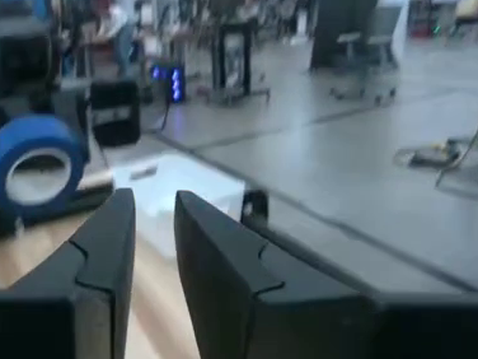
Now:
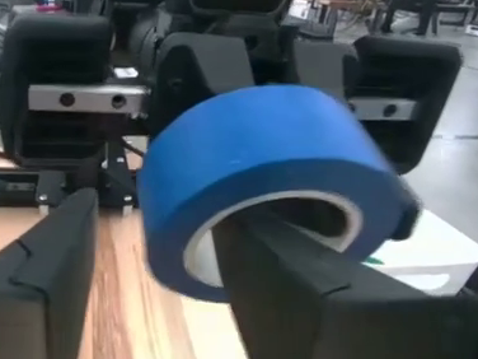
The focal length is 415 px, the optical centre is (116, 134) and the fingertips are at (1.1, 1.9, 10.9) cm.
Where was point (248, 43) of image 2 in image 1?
[31, 98]
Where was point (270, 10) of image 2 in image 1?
[43, 78]
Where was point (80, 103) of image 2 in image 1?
out of view
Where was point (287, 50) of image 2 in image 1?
[50, 97]
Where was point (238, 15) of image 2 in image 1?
[26, 84]
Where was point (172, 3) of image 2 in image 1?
out of view
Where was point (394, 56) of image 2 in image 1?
[105, 89]
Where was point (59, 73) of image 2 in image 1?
out of view
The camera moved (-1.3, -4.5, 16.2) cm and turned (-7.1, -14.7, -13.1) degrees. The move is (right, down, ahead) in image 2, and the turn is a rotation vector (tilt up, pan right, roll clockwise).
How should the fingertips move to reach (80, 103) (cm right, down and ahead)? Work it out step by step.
Match in image 1: out of view, so can't triangulate
Estimated depth ~ 16.2 cm
Right of the camera = (x - centre x) * depth / focal length = (80 - 116) * 16.2 / 415 = -1.4 cm
Down from the camera = (y - centre y) * depth / focal length = (103 - 134) * 16.2 / 415 = -1.2 cm
Offset = (right, down, depth) - fingertips = (-1.4, -1.2, 16.2) - (1.1, 1.9, 10.9) = (-2.5, -3.1, 5.3) cm
Is that point where the fingertips would close? no
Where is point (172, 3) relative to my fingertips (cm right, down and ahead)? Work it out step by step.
Match in image 1: out of view, so can't triangulate
Estimated depth ~ 18.3 cm
Right of the camera = (x - centre x) * depth / focal length = (172 - 116) * 18.3 / 415 = 2.5 cm
Down from the camera = (y - centre y) * depth / focal length = (3 - 134) * 18.3 / 415 = -5.8 cm
Offset = (right, down, depth) - fingertips = (2.5, -5.8, 18.3) - (1.1, 1.9, 10.9) = (1.4, -7.7, 7.4) cm
Is that point where the fingertips would close? no
